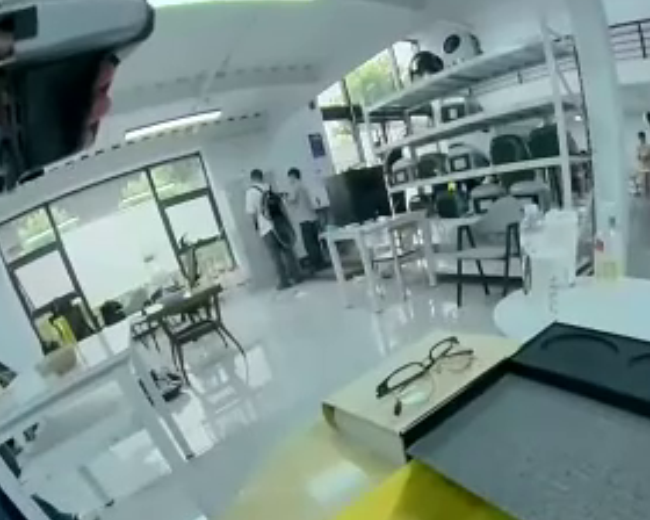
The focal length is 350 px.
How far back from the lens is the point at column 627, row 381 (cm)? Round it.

22 cm

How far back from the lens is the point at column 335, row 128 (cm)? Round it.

647 cm

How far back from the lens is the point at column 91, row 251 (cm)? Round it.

553 cm

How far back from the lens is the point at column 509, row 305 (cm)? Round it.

78 cm

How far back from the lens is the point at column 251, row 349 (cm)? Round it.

329 cm

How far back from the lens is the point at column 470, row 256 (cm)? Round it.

258 cm

